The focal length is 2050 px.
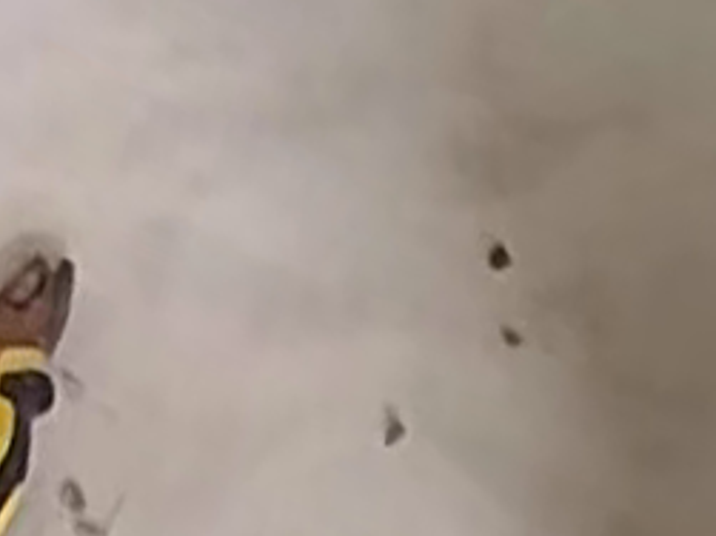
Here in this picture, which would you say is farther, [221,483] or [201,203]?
[201,203]

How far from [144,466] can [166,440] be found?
0.049ft

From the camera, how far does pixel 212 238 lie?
32.04 inches

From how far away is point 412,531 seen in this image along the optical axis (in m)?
0.691

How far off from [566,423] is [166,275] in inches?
6.72

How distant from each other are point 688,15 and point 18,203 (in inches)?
13.84

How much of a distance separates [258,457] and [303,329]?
68 millimetres

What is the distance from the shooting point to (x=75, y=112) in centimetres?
89.2

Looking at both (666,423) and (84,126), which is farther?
(84,126)

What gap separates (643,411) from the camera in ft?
2.416

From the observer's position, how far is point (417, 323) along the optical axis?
0.778 m

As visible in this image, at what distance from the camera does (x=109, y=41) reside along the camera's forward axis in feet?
3.095

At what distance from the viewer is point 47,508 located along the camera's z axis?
703 millimetres

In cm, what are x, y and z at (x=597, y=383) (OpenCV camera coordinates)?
(8.6, 4.2, 75.2)

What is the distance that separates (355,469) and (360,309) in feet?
0.272

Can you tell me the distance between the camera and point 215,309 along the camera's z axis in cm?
78.6

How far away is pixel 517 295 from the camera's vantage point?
2.572 ft

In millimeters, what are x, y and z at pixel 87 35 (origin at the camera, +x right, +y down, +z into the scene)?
(-126, -108, 946)

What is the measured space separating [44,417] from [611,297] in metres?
0.216

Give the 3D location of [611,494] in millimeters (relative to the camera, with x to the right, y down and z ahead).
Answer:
(87, 78, 717)

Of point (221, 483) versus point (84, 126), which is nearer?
point (221, 483)
